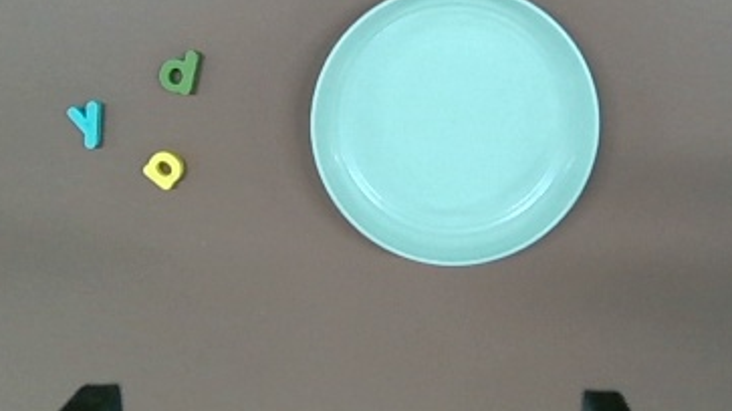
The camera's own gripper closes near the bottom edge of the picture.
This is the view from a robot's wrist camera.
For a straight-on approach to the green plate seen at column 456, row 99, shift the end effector 4.7 centimeters right and 3.1 centimeters up.
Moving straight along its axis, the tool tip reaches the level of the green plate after 39.9 centimeters.
